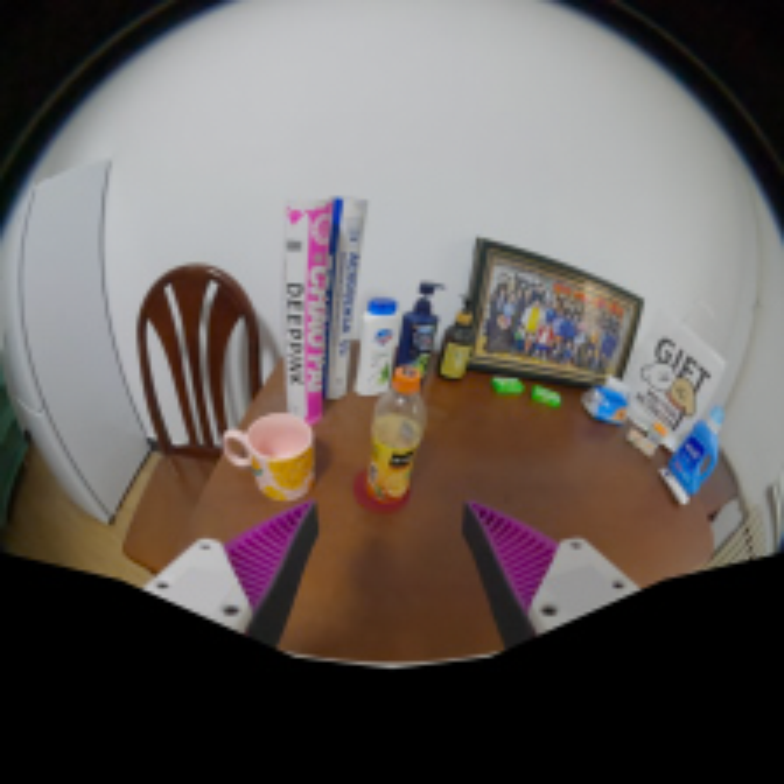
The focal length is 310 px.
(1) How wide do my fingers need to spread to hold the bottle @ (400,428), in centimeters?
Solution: Roughly 5.7cm.
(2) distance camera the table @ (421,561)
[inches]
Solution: Roughly 14.5in.
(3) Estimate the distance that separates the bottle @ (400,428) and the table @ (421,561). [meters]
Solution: Roughly 0.194m.
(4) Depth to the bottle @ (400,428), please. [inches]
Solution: Roughly 13.4in.
